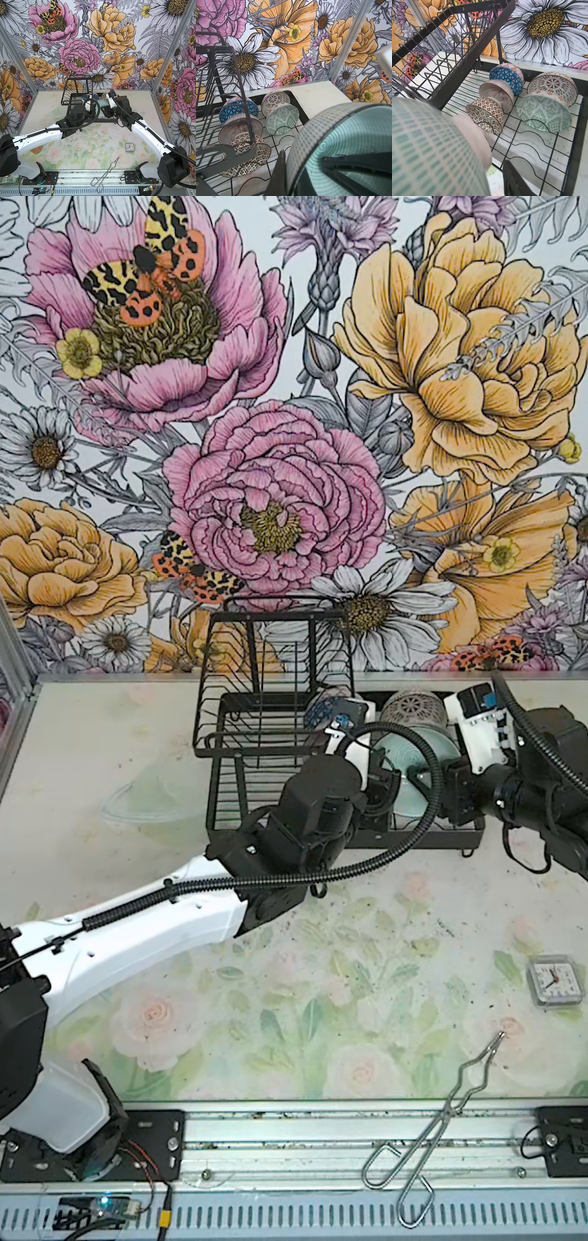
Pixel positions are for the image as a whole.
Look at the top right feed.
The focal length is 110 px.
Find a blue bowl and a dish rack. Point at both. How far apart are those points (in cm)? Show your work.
Blue bowl: at (507, 79), depth ≈ 31.4 cm
Dish rack: at (587, 94), depth ≈ 28.1 cm
Difference in the image plane ≈ 20.1 cm
Depth difference = 31.4 - 28.1 = 3.3 cm
Straight-line distance = √(difference in the image plane² + depth difference²) = √(20.1² + 3.3²) = 20.4 cm
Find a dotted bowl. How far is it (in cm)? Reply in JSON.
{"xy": [554, 85], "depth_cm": 31.6}
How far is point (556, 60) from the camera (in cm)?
41.6
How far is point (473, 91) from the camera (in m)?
0.446
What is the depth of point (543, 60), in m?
0.443
